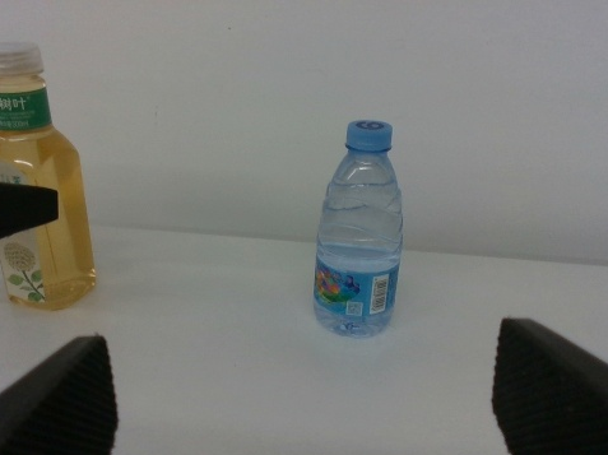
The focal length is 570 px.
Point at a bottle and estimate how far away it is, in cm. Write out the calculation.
Position in the image: (358, 244)
Edges: (350, 335), (371, 122)
Size in pixels = √((371 − 350)² + (335 − 122)²) = 214 px
True size ≈ 16.9 cm
Depth = focal length × true size ÷ size in pixels = 570 × 16.9 ÷ 214 = 45.0 cm
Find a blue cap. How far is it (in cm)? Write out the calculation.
Position in the image: (367, 133)
Edges: (347, 136), (390, 136)
Size in pixels = 390 − 347 = 43 px
True size ≈ 3.2 cm
Depth = focal length × true size ÷ size in pixels = 570 × 3.2 ÷ 43 = 42.4 cm
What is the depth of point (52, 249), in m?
0.466
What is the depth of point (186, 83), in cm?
61.9
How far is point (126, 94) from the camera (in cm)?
63.0
